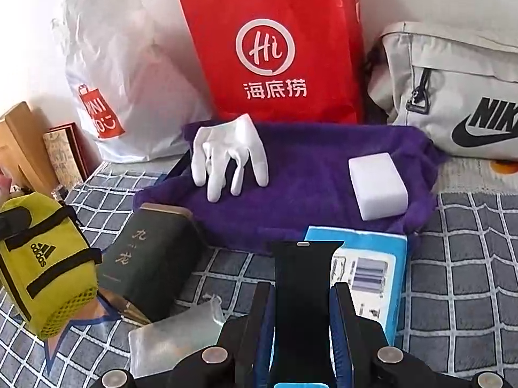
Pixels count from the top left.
How far from the plastic bag located at <133, 99> is the red bag located at <276, 31>? Roughly is fine.
Answer:
Around 23 centimeters.
Looking at the sponge block located at <377, 183>, how wide is it? Roughly is fine.
Answer:
Around 5 centimeters.
From where this photo was taken, how far away is the red bag located at <276, 31>? Roughly is fine.
Answer:
Around 39 centimeters.
